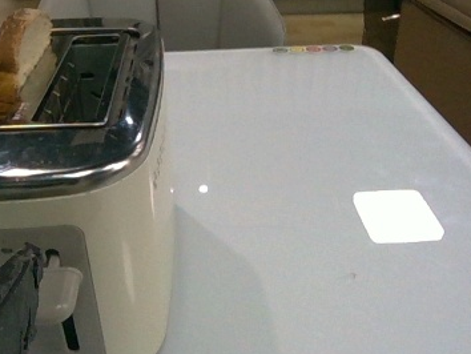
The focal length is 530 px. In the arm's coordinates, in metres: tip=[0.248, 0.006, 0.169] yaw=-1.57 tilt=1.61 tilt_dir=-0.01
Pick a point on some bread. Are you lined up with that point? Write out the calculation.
Bread: at (20, 52)
Where the gripper would land if it went straight down: below the picture
Error right in the picture ~ -0.116 m
Error up in the picture ~ 0.235 m
Picture right, in the arm's axes = (cos(yaw), sin(yaw)) = (cos(-1.57), sin(-1.57)) = (0.001, -1.000)
Picture up, in the arm's axes = (-sin(yaw), cos(yaw)) = (1.000, 0.001)
Move = error right * picture right + error up * picture up = -0.116 * (0.001, -1.000) + 0.235 * (1.000, 0.001) = (0.235, 0.116) m
Target = tip + move = (0.248, 0.006) + (0.235, 0.116) = (0.483, 0.122) m
Length of the move = sqrt(0.235**2 + 0.116**2) = 0.262 m
Lined up (within 0.02 m)? 0.262 >= 0.02, so no
